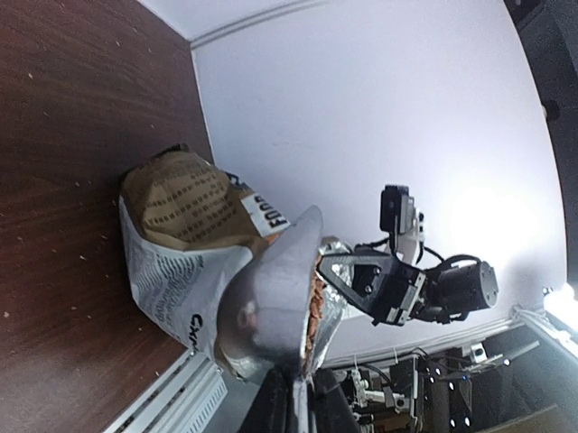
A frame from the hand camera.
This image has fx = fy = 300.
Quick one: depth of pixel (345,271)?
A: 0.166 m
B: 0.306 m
B
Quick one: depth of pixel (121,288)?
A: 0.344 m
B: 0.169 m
A
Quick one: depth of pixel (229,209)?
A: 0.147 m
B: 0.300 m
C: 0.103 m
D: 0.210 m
B
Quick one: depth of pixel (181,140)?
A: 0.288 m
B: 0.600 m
B
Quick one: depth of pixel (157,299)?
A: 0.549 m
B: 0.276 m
B
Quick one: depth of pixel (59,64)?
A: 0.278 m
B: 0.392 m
A
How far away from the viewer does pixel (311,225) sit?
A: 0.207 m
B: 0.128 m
B
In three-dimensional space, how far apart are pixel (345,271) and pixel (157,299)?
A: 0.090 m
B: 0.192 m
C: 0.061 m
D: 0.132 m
B
